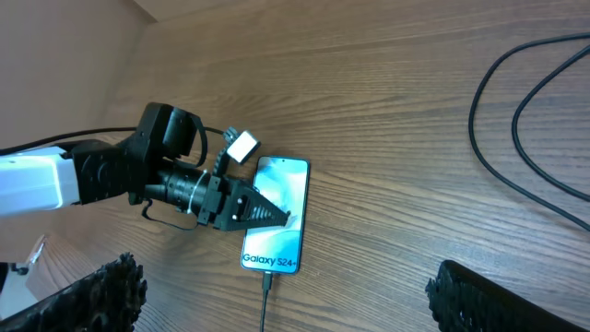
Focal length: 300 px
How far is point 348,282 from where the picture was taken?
Somewhere near 35.2 centimetres.
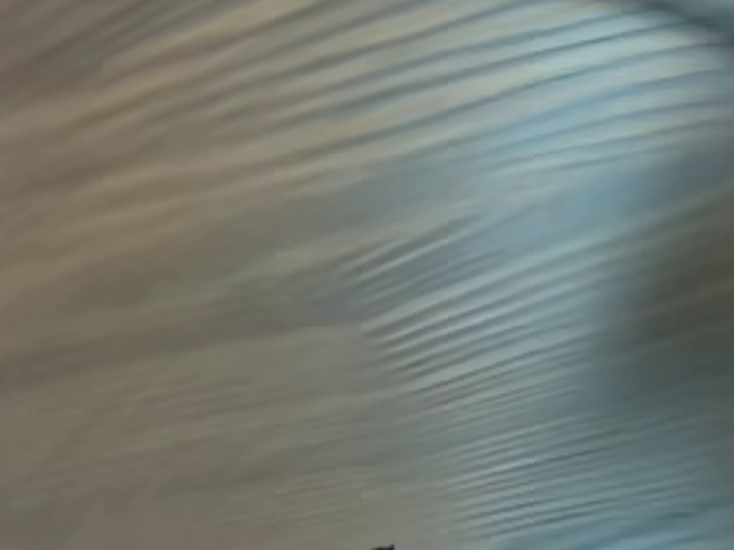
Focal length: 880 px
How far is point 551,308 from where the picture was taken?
Somewhere near 22.8 centimetres.
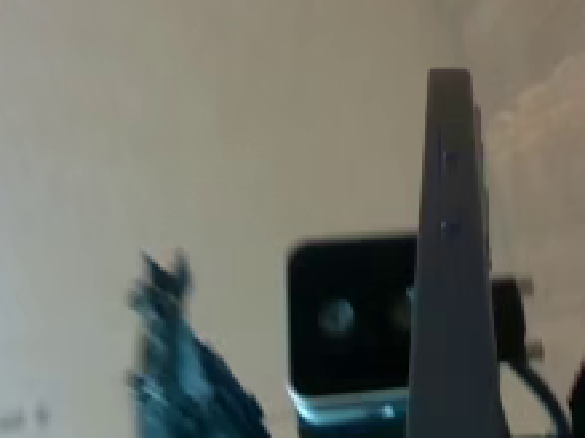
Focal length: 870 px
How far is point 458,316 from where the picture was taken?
Somewhere near 9.5 centimetres.
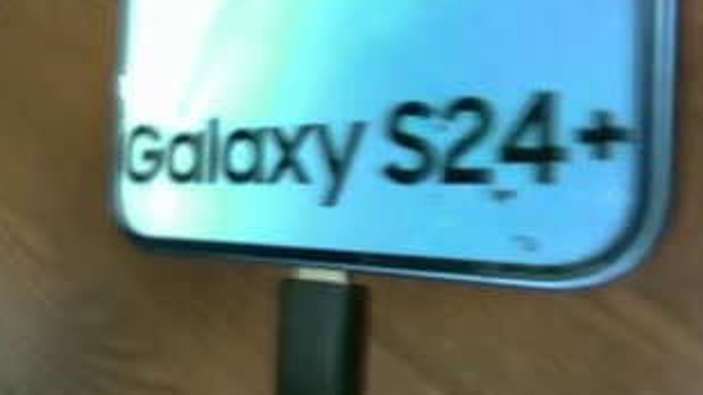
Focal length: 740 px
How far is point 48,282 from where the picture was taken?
Somewhere near 44.5 centimetres.
